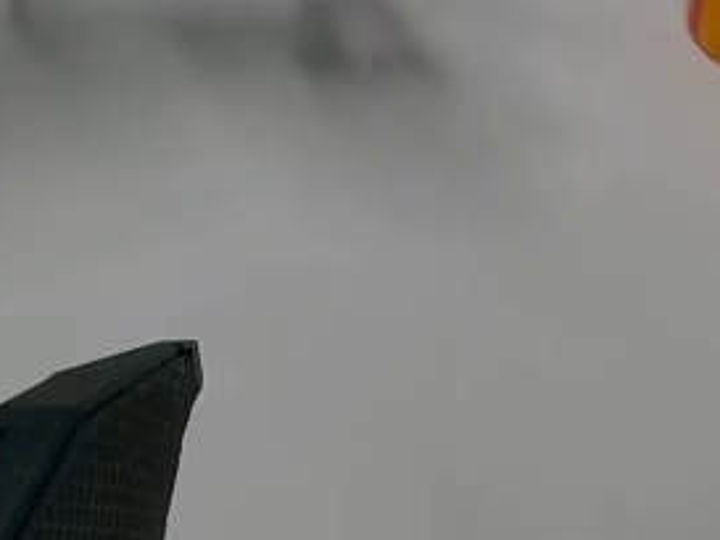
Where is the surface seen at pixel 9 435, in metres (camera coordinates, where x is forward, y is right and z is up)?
(0.077, -0.025, -0.012)

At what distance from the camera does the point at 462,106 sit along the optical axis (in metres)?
0.33

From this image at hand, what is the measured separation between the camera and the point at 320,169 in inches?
12.14

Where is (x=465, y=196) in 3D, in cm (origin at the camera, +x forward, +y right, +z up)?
(29.7, 3.1, 2.1)

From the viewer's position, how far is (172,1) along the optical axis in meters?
0.39

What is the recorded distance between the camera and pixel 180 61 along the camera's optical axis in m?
0.35

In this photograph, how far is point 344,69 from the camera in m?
0.35

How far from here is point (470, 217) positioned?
0.29m

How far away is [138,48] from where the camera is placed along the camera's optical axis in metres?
0.36

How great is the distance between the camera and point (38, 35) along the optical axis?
14.52 inches

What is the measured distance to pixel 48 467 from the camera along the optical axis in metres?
0.07

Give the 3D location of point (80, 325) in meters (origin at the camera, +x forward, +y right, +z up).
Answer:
(0.262, -0.068, -0.014)
